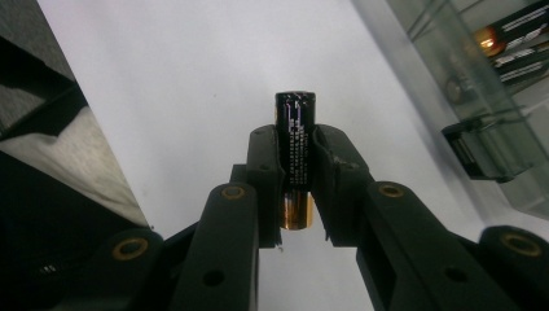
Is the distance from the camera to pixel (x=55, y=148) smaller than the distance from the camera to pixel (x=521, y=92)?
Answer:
no
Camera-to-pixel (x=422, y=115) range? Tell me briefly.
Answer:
From the viewpoint of this photo, pixel (x=422, y=115) is 13.7cm away.
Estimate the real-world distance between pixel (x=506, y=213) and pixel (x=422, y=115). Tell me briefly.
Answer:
A string stretched from pixel (x=506, y=213) to pixel (x=422, y=115) would measure 6.0cm.
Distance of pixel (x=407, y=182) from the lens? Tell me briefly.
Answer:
In camera coordinates, pixel (x=407, y=182) has a depth of 13.8cm.
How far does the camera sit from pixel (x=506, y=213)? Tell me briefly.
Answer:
In this image, the depth of pixel (x=506, y=213) is roughly 13.2cm.
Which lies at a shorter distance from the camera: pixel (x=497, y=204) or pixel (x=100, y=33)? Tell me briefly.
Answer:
Of pixel (x=497, y=204) and pixel (x=100, y=33), the lower depth value goes to pixel (x=497, y=204).
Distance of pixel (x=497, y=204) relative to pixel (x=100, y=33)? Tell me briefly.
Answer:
The estimated distance from pixel (x=497, y=204) to pixel (x=100, y=33) is 22.7cm.
